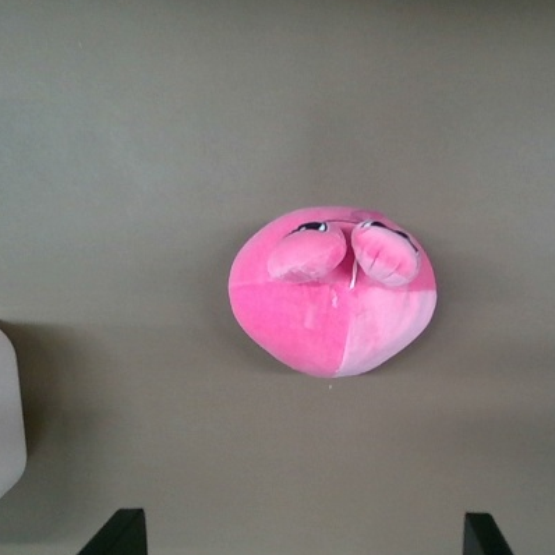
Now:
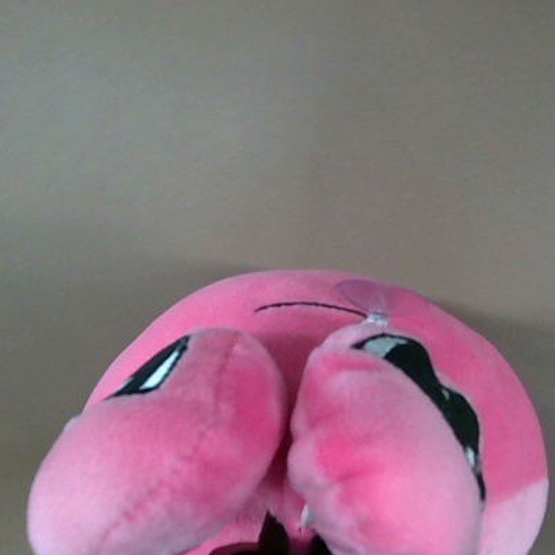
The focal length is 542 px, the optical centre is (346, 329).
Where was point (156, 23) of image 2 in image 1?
[225, 101]
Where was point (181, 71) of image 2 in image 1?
[240, 122]
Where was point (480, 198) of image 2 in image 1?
[395, 161]
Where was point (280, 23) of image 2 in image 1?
[284, 92]
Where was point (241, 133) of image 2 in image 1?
[273, 147]
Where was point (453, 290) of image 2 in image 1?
[390, 209]
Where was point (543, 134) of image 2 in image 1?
[419, 125]
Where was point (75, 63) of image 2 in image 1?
[187, 126]
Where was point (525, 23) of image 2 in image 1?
[401, 74]
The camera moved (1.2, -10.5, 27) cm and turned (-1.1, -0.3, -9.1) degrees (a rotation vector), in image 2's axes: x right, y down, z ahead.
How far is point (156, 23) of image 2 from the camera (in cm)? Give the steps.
Match in image 1: (225, 101)
Lens distortion: small
Without the rotation = (225, 101) rotated by (1.1, 0.3, 9.1) degrees = (266, 73)
Disparity in x = 266 - 156 = 110 px
Pixels from centre = 266 - 346 = -80 px
Depth = (focal length × move right - pixels from centre × move ahead) / disparity = (542 × 1.2 - (-80) × 27) / 110 = (650.4 - (-2160)) / 110 = 2810.4 / 110 = 25.5 cm
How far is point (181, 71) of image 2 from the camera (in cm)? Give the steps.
Match in image 1: (240, 122)
Lens distortion: small
Without the rotation = (240, 122) rotated by (1.1, 0.3, 9.1) degrees = (277, 96)
Disparity in x = 277 - 181 = 96 px
Pixels from centre = 277 - 346 = -69 px
Depth = (focal length × move right - pixels from centre × move ahead) / disparity = (542 × 1.2 - (-69) × 27) / 96 = (650.4 - (-1863)) / 96 = 2513.4 / 96 = 26.2 cm
